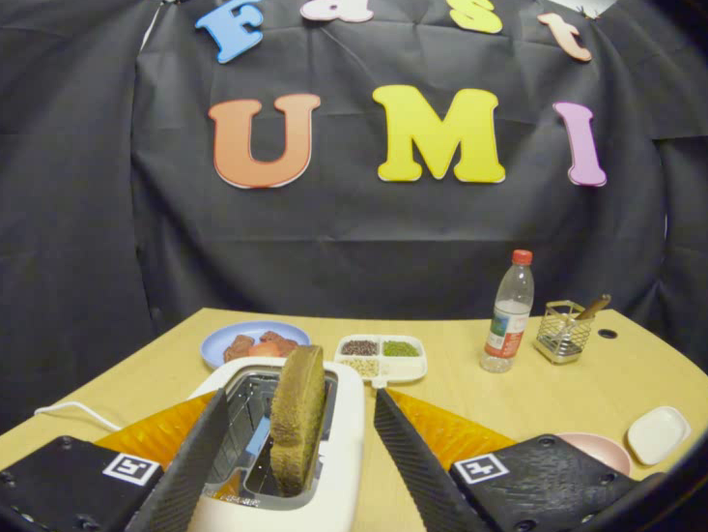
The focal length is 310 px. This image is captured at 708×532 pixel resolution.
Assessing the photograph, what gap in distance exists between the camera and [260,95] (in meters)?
0.73

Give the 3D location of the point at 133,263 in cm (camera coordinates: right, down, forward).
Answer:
(-64.3, -0.2, 75.1)

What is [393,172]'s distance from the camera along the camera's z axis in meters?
0.79

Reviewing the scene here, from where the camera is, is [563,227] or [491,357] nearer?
[491,357]

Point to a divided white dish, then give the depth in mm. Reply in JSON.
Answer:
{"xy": [382, 357], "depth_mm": 534}

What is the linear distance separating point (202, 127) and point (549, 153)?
1043 millimetres

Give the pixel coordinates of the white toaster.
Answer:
(285, 530)

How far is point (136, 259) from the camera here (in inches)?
29.98

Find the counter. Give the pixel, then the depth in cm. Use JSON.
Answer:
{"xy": [536, 395], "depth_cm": 39.0}

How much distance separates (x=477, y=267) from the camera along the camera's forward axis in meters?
0.83

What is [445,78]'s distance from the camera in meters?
0.72

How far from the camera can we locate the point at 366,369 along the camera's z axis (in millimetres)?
492

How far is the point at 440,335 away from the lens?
652mm

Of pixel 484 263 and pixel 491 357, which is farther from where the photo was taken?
pixel 484 263

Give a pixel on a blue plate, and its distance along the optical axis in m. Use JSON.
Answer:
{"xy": [224, 339], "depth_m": 0.570}

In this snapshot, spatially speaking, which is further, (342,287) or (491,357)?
(342,287)

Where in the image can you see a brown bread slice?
[299, 419]

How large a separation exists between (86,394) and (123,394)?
0.07 metres

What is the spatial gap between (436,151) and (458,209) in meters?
0.19

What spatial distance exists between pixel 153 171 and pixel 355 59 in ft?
2.30

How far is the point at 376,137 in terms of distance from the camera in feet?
2.53

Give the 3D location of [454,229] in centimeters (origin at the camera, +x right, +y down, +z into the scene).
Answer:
(27.5, -11.0, 81.3)
